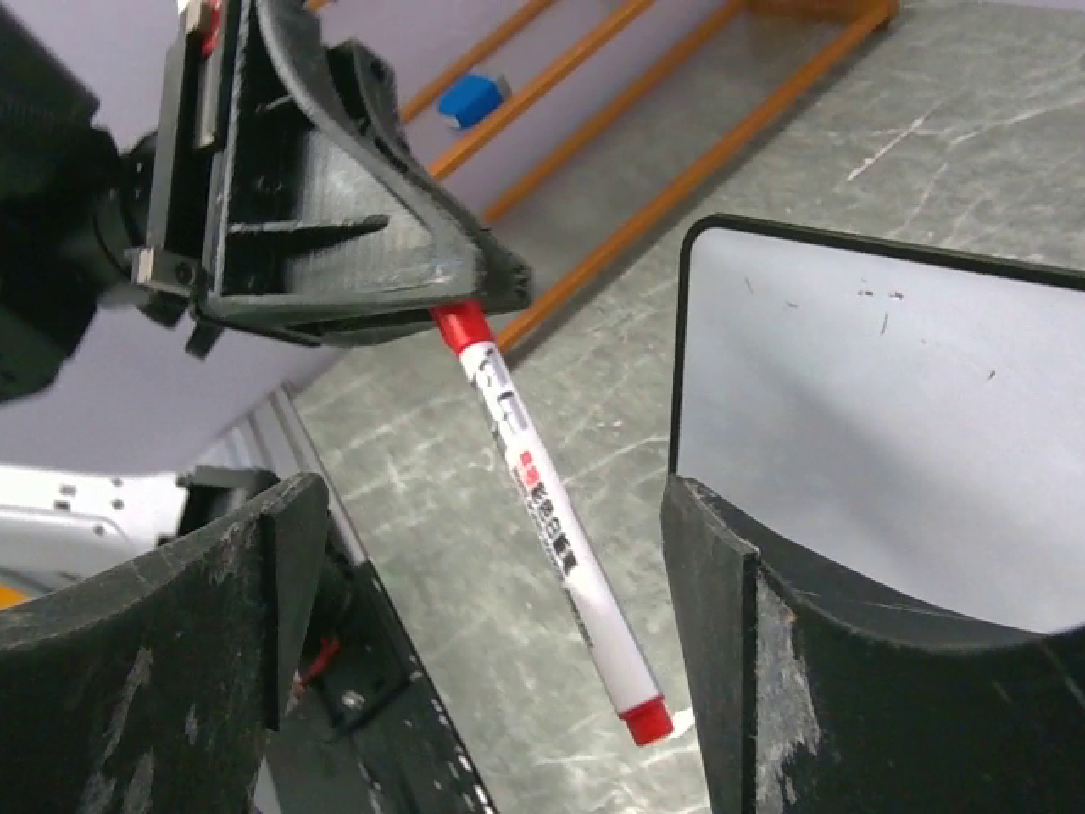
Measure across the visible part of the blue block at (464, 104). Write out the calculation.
Real size ≈ 4.9 cm
Edge pixels: (447, 119), (495, 78)
Size in pixels = √((495 − 447)² + (119 − 78)²) = 63 px
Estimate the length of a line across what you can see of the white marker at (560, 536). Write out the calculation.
Real size ≈ 11.1 cm
Edge pixels: (452, 306), (656, 741)
Size in pixels = √((656 − 452)² + (741 − 306)²) = 480 px
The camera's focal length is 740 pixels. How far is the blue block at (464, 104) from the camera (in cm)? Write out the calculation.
Depth = focal length × real size ÷ size in pixels = 740 × 4.9 ÷ 63 = 57.6 cm
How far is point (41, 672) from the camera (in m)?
0.062
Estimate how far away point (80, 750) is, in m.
0.067
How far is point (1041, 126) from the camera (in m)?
0.523
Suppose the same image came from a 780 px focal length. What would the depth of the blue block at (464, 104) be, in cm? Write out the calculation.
Depth = focal length × real size ÷ size in pixels = 780 × 4.9 ÷ 63 = 60.7 cm
